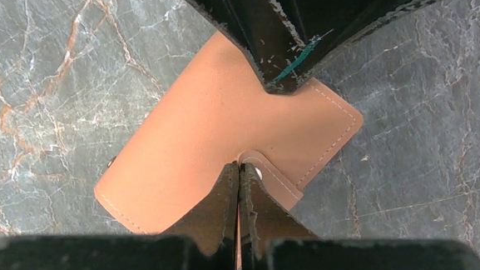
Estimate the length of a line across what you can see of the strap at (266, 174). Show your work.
Physical size ≈ 3.3 cm
Edge pixels: (243, 152), (295, 203)
Size in pixels = √((295 − 243)² + (203 − 152)²) = 73 px
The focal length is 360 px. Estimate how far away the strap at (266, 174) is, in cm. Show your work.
Distance = focal length × physical size / size in pixels = 360 × 3.3 / 73 = 16.3 cm
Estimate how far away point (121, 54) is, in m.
0.17
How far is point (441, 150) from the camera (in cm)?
18.9
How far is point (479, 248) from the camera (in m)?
0.20
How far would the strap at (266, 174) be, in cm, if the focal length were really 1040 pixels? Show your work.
Distance = focal length × physical size / size in pixels = 1040 × 3.3 / 73 = 47.0 cm
